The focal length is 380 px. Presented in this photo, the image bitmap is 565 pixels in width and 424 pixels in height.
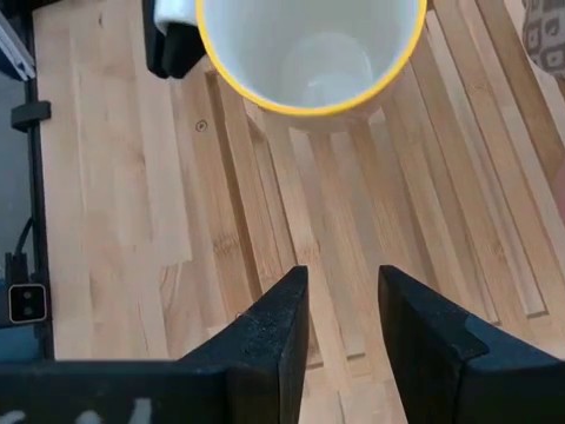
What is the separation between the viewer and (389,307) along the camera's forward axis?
0.306 ft

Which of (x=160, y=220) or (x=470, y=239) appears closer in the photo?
(x=470, y=239)

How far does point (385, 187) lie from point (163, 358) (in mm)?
331

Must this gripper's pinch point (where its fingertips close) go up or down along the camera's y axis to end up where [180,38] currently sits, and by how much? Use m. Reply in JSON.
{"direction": "up", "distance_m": 0.100}

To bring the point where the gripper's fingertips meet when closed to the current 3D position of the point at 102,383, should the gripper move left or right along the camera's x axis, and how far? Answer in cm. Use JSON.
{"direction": "left", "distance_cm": 3.5}

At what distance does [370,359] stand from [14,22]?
0.647 meters

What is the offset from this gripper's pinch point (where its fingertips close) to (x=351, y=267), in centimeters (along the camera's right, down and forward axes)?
(2.6, 1.7, 13.5)

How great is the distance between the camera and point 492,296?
0.721ft

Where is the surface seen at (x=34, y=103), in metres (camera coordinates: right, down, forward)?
(-0.328, -0.145, 0.530)

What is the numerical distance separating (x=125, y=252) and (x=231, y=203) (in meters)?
0.257

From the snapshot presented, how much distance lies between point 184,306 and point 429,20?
1.218 feet

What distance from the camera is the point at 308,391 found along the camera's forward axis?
0.236m

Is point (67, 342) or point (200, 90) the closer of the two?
point (200, 90)

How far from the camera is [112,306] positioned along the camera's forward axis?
1.524ft

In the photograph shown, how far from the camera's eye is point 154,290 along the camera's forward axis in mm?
455

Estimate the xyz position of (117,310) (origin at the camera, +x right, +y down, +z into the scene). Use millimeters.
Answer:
(-193, 115, 462)

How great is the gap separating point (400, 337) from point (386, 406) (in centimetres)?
33.8

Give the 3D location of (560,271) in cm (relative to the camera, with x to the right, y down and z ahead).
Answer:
(16.5, 3.5, 21.3)

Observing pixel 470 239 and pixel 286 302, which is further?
pixel 470 239

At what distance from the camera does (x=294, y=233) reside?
25.6 cm

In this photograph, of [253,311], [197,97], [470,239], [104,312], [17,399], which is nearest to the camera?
[17,399]

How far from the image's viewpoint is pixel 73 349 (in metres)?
0.468

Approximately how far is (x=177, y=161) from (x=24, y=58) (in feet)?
0.872

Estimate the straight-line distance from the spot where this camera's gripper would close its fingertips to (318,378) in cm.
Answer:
15.3

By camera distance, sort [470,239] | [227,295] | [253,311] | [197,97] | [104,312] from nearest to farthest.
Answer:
[253,311] < [470,239] < [227,295] < [197,97] < [104,312]

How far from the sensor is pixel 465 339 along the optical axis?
63 millimetres

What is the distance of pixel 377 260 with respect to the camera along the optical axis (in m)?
0.240
